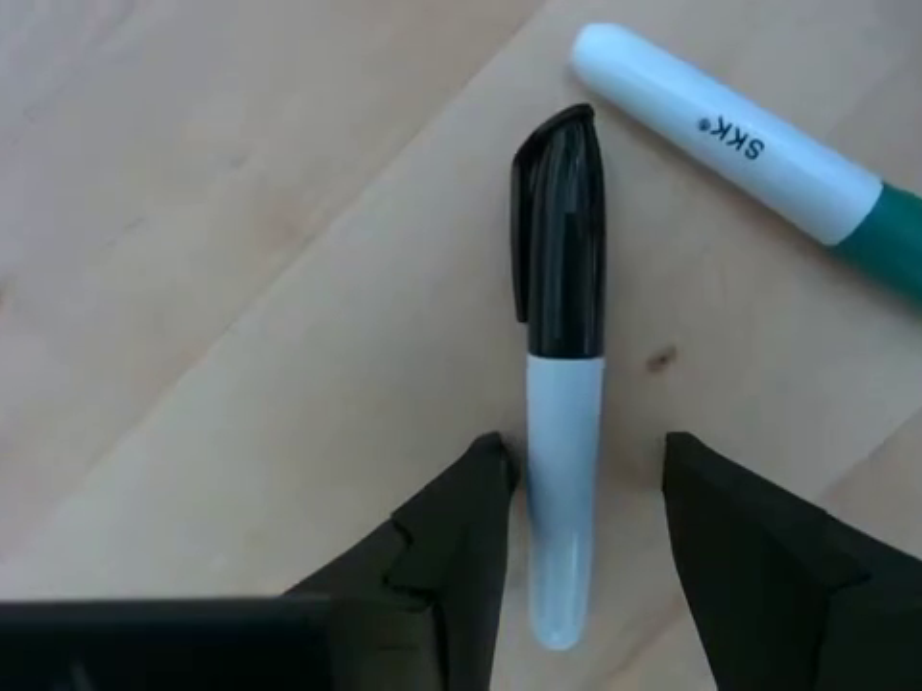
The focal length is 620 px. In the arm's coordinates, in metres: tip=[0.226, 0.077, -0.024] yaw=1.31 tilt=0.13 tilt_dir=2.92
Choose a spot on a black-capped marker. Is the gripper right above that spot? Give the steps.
Black-capped marker: pixel (558, 356)
Going straight down, the gripper lands at: (577, 460)
Offset right in the image ≈ -0.005 m
Offset up in the image ≈ 0.022 m
Image right, in the arm's axes = (cos(yaw), sin(yaw)) = (cos(1.31), sin(1.31)) = (0.258, 0.966)
Image up, in the arm's axes = (-sin(yaw), cos(yaw)) = (-0.966, 0.258)
Move = offset right × image right + offset up × image up = -0.005 × (0.258, 0.966) + 0.022 × (-0.966, 0.258) = (-0.023, 0.001) m
Target = tip + move = (0.226, 0.077) + (-0.023, 0.001) = (0.203, 0.078) m
Length of the move = √((-0.023)² + 0.001²) = 0.023 m
Lined up (within 0.02 m)? 0.023 ≥ 0.02, so no
